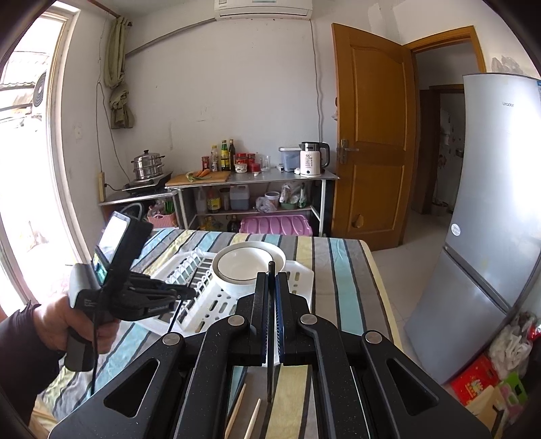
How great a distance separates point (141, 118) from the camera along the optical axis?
145.1 centimetres

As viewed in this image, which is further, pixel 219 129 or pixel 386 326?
pixel 219 129

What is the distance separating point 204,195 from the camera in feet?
5.45

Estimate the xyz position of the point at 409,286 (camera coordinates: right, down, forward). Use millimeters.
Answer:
(1120, 477, 1337)

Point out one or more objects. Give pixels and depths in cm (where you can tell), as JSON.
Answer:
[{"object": "fridge", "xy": [490, 220]}, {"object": "shelf", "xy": [254, 177], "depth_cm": 142.9}, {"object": "striped tablecloth", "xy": [342, 287], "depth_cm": 45.1}]

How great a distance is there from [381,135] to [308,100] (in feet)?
2.23

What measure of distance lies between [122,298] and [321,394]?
195 mm

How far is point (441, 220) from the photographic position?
2.37 meters

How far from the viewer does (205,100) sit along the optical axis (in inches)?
58.07

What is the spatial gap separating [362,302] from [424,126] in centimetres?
311.6

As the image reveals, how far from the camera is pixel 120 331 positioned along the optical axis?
0.32 meters

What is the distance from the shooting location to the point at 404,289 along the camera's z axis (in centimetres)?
131.4

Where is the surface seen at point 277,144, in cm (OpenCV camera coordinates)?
(7.0, -69.9, 166.9)

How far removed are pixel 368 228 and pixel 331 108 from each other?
1.12 meters

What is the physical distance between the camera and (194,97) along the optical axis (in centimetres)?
145.1

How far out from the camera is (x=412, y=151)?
1399 mm

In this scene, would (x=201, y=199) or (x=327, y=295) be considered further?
(x=201, y=199)

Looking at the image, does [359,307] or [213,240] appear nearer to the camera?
[359,307]
